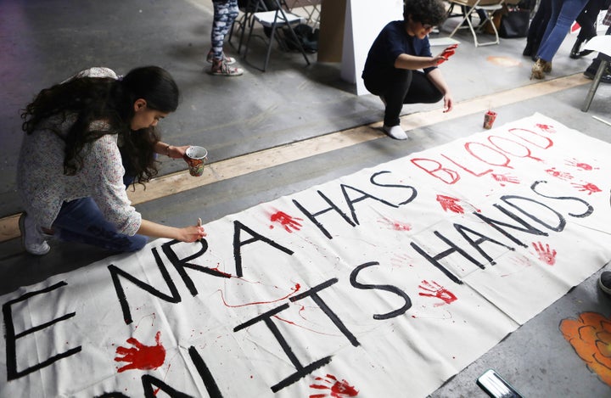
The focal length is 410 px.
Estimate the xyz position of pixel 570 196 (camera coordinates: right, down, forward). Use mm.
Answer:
(1580, -15, 2447)

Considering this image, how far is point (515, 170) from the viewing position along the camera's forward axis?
266 centimetres

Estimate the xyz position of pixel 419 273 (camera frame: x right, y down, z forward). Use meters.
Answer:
(0.52, 0.34, 1.86)

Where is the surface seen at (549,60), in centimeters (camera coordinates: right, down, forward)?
(242, -137, 407)

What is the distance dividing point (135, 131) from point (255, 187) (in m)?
0.87

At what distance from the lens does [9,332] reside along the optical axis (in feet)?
4.91

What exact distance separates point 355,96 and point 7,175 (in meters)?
2.50

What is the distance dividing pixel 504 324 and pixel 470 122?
1943 millimetres

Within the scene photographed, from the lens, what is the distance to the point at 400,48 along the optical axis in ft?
8.72

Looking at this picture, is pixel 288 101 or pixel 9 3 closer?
pixel 288 101

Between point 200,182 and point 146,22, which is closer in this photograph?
point 200,182

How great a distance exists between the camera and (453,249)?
6.60 ft

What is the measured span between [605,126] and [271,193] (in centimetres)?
288

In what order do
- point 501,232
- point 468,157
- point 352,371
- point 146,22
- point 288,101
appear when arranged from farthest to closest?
point 146,22 > point 288,101 > point 468,157 > point 501,232 > point 352,371

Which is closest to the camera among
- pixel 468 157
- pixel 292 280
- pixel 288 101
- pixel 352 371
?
pixel 352 371

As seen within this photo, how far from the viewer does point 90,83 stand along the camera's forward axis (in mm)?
1333

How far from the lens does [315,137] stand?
2.86 metres

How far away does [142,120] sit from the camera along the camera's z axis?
1401 mm

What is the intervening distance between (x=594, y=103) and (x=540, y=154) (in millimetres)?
1418

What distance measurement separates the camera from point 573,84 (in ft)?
13.3

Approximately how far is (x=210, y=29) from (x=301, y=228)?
3.43 m

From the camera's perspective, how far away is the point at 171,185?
2287mm
